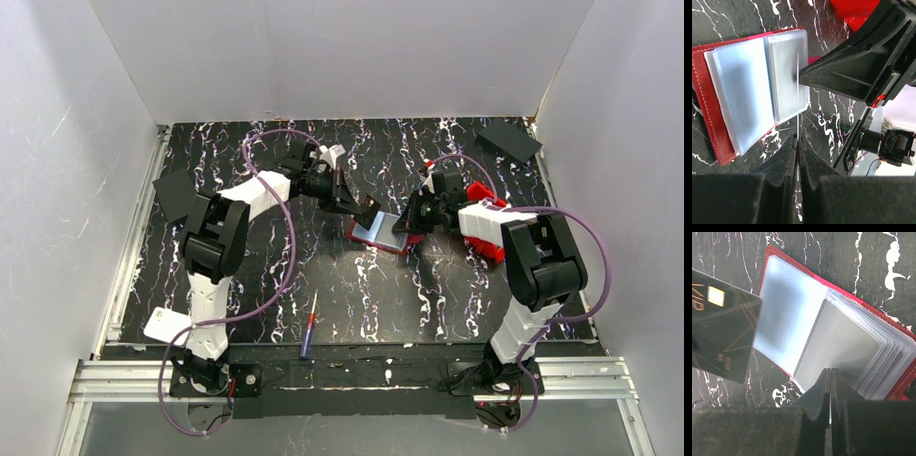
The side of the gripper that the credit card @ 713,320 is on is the left.
